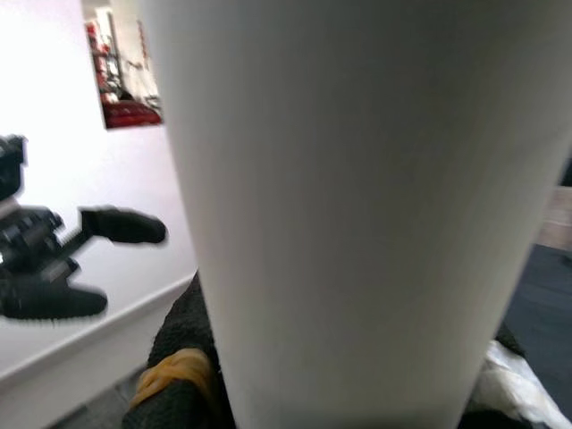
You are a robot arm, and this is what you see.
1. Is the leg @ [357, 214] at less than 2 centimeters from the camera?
no
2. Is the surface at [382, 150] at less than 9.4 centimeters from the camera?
yes
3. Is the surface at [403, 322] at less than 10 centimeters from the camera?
yes
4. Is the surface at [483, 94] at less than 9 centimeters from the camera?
yes
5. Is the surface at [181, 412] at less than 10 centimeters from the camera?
yes
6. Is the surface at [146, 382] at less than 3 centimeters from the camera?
no
